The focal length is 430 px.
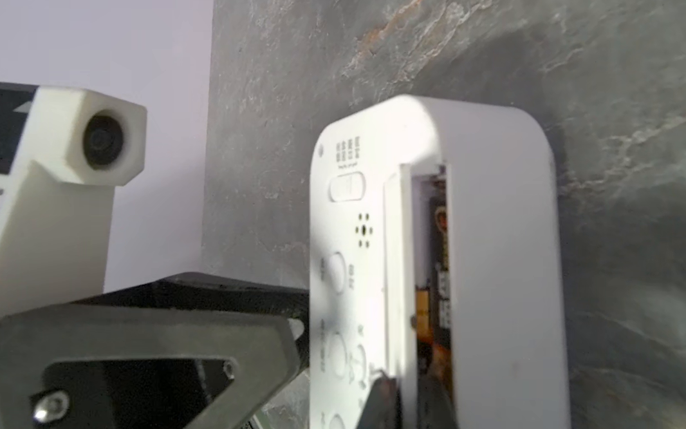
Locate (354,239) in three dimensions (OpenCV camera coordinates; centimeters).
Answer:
(0.4, 0.6, 12.0)

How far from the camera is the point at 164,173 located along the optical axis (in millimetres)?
614

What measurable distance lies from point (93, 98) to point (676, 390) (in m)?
0.186

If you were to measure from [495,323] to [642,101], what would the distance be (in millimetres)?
61

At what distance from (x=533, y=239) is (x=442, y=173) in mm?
29

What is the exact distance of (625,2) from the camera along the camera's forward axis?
9.6 centimetres

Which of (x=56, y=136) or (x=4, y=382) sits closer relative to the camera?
(x=4, y=382)

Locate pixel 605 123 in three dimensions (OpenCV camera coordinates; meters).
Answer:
(0.069, -0.022, 0.103)

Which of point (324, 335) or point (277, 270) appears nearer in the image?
point (324, 335)

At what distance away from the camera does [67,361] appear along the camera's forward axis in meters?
0.128

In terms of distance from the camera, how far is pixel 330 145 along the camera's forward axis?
0.453 feet

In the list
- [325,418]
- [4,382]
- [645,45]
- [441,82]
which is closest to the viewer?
[645,45]

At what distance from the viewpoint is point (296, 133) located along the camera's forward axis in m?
0.304

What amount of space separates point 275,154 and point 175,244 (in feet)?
1.119

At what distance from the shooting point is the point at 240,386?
129mm

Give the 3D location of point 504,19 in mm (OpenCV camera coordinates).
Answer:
(54, -61, 132)

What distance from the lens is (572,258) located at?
0.376ft

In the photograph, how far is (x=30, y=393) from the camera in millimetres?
121

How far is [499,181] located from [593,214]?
31mm

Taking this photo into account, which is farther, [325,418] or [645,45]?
[325,418]

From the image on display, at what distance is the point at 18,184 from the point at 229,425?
0.092 meters

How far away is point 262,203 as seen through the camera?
14.67 inches

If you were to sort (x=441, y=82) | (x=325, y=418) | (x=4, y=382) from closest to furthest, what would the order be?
(x=4, y=382), (x=325, y=418), (x=441, y=82)
